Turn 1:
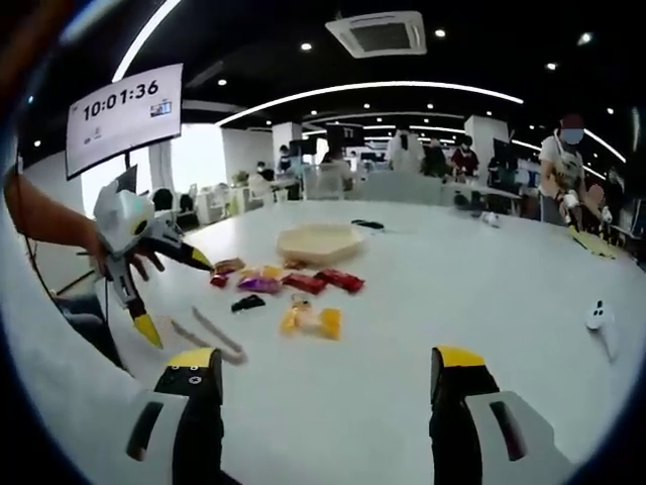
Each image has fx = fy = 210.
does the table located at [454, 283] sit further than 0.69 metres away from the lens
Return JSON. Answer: {"estimate": false}
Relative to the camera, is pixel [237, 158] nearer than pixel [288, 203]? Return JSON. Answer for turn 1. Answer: {"estimate": false}
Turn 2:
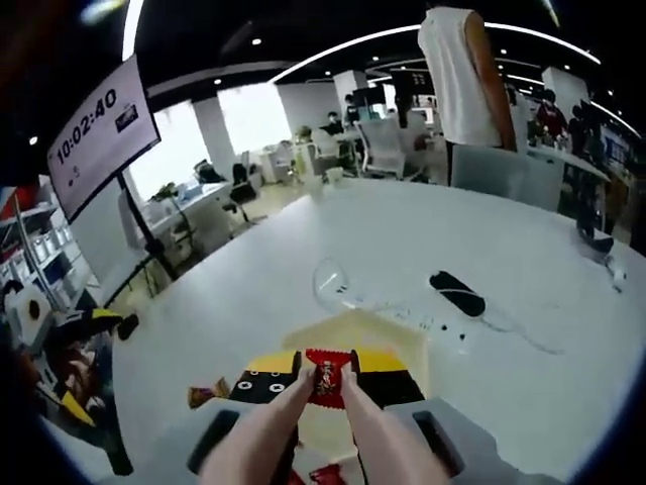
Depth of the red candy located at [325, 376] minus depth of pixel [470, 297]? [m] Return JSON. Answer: {"estimate_m": -0.18}
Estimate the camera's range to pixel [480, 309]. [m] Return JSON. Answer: {"estimate_m": 0.27}
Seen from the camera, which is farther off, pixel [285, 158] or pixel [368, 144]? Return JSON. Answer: {"estimate": "pixel [285, 158]"}
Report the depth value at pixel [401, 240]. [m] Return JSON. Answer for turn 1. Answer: {"estimate_m": 0.56}
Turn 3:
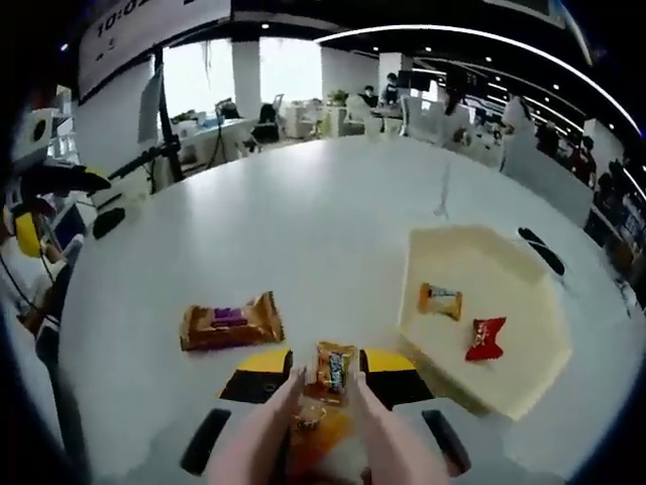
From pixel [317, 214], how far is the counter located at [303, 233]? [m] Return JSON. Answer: {"estimate_m": 0.05}
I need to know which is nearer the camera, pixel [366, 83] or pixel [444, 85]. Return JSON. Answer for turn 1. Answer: {"estimate": "pixel [444, 85]"}
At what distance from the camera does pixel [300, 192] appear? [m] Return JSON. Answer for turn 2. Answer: {"estimate_m": 3.56}
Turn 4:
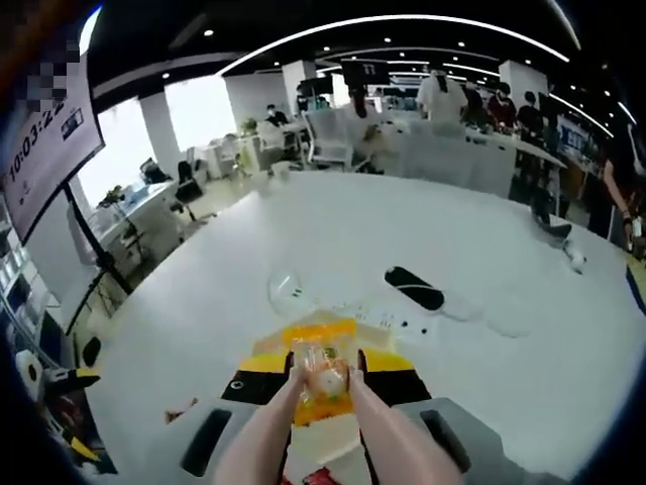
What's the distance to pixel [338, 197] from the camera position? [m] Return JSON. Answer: {"estimate_m": 0.68}
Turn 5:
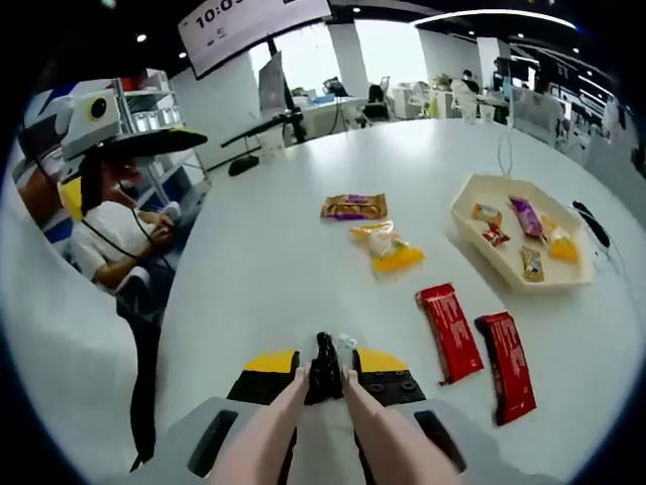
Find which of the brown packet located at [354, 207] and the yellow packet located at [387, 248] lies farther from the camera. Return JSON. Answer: {"estimate": "brown packet"}
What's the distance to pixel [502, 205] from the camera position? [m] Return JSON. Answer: {"estimate_m": 0.22}
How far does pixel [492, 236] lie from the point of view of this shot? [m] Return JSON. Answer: {"estimate_m": 0.17}
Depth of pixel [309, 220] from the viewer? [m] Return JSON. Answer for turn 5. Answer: {"estimate_m": 0.29}
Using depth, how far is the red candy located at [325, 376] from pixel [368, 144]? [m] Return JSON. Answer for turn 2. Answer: {"estimate_m": 2.20}
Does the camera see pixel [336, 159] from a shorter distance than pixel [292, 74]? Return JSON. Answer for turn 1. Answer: {"estimate": true}
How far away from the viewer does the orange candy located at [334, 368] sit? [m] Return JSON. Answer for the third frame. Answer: {"estimate_m": 0.12}
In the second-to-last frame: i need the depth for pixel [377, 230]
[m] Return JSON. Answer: {"estimate_m": 0.51}
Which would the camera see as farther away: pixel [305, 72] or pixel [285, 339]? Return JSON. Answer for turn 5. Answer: {"estimate": "pixel [305, 72]"}
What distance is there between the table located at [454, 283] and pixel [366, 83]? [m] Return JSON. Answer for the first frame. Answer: {"estimate_m": 4.38}
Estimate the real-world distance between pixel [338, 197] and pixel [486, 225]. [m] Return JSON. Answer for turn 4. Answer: {"estimate_m": 0.46}
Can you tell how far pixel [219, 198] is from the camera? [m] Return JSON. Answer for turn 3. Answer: {"estimate_m": 0.33}
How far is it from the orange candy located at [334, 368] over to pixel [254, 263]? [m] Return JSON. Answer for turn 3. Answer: {"estimate_m": 0.13}
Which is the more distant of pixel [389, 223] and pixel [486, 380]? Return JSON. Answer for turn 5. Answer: {"estimate": "pixel [389, 223]"}
